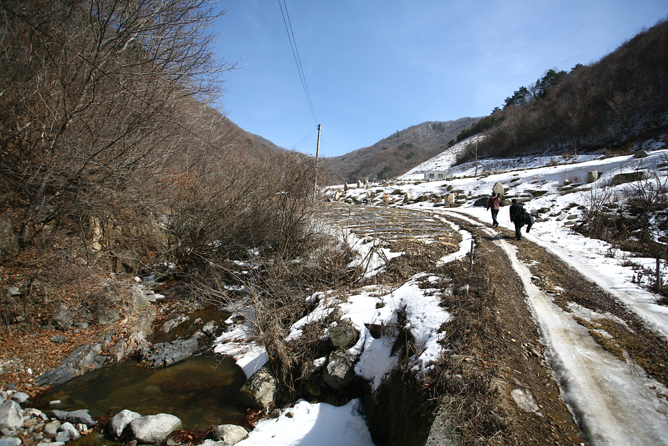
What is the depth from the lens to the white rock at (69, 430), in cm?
459.8
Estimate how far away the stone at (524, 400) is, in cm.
354.1
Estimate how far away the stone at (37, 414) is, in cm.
478.1
